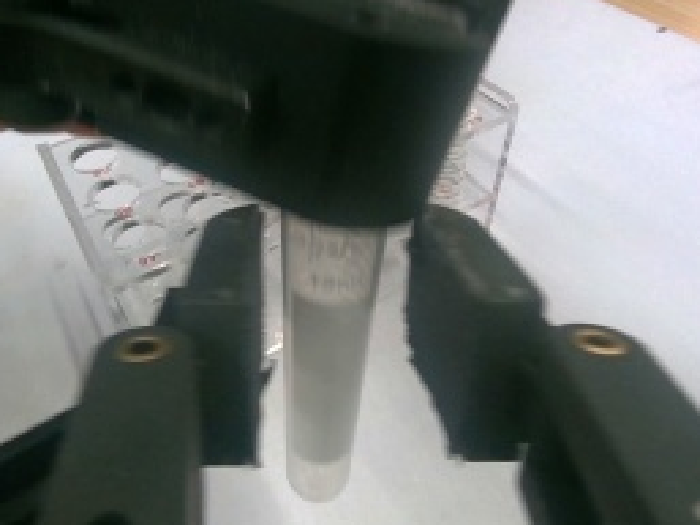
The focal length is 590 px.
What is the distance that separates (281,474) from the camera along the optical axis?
195 millimetres

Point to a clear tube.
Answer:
(325, 371)

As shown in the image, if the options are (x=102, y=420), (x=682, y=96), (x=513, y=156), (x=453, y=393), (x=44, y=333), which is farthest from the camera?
(x=682, y=96)

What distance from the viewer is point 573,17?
0.409 m

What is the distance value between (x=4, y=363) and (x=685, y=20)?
48.5 cm

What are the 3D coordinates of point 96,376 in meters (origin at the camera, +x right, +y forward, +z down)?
(-0.029, 0.065, 0.013)

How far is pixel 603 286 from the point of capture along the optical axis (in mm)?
251

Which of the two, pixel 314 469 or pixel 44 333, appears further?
pixel 44 333

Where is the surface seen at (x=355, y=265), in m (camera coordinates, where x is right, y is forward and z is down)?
(0.001, 0.093, 0.000)

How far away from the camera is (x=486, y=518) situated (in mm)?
188

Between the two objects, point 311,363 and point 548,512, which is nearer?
point 548,512

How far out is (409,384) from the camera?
0.219 metres

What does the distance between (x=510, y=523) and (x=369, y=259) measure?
0.430 ft

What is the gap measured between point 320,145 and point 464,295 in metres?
0.032

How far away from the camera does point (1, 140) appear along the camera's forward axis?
0.324 metres

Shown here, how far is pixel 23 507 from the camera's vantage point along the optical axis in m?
0.060

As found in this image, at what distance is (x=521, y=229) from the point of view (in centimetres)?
27.3

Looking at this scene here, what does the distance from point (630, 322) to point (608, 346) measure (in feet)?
0.589
